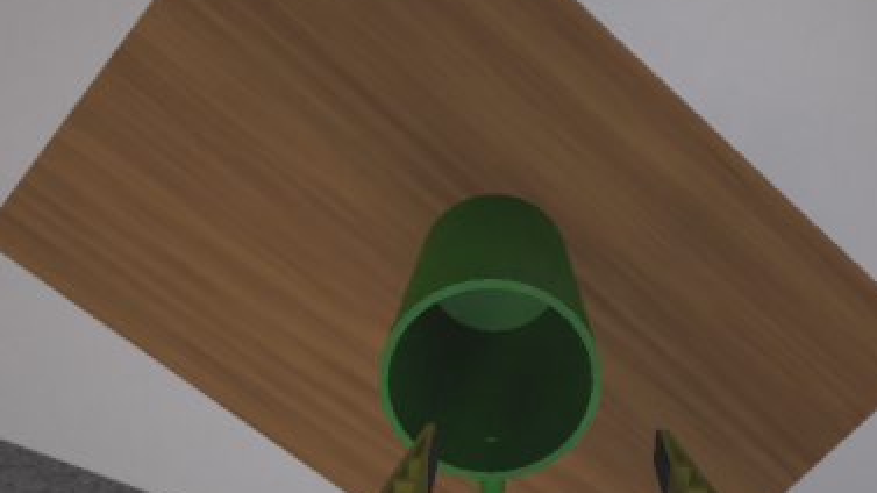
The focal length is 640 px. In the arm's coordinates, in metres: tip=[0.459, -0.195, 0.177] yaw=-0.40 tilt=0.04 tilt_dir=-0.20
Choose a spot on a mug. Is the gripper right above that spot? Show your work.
Mug: at (492, 345)
Spot straight below the gripper: (528, 276)
Error right in the picture ≈ -0.018 m
Error up in the picture ≈ -0.029 m
Picture right, in the arm's axes = (cos(yaw), sin(yaw)) = (cos(-0.40), sin(-0.40)) = (0.921, -0.389)
Picture up, in the arm's axes = (-sin(yaw), cos(yaw)) = (0.389, 0.921)
Move = error right × picture right + error up × picture up = -0.018 × (0.921, -0.389) + (-0.029) × (0.389, 0.921) = (-0.028, -0.020) m
Goal = tip + move = (0.459, -0.195) + (-0.028, -0.020) = (0.431, -0.215) m
Distance to move = √((-0.028)² + (-0.020)²) = 0.034 m
Lined up (within 0.02 m)? 0.034 ≥ 0.02, so no
